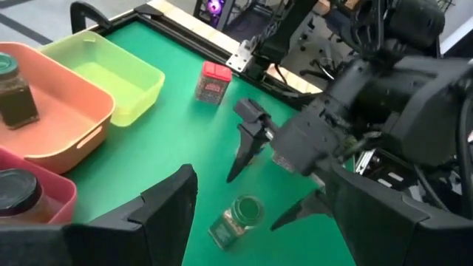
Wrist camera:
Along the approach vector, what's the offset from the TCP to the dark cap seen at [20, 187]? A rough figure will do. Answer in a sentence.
For the fingertips to be even with the dark cap seen at [20, 187], the arm must advance 11 cm.
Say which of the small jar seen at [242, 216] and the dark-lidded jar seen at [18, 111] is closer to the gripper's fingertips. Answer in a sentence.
Comparing the small jar seen at [242, 216] with the dark-lidded jar seen at [18, 111], the fingertips are nearer to the small jar.
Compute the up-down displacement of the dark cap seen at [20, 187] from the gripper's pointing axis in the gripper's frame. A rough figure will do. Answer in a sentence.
Viewed through the wrist-mounted camera, the dark cap seen at [20, 187] is displaced vertically from the gripper's boresight by 7 cm down.
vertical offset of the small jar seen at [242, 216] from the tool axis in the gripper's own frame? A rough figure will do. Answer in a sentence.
For the arm to point straight at the small jar seen at [242, 216], its up/down shift in the end effector's frame is 15 cm down.
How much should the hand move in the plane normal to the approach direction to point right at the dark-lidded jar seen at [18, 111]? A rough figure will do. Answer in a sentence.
The in-plane displacement from the gripper axis to the dark-lidded jar seen at [18, 111] amounts to 34 cm left and 3 cm down.
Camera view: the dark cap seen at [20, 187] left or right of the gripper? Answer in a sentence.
For alignment with the dark cap seen at [20, 187], the direction of travel is left.
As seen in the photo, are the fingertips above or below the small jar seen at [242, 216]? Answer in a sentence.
In the photo, the fingertips are above the small jar seen at [242, 216].
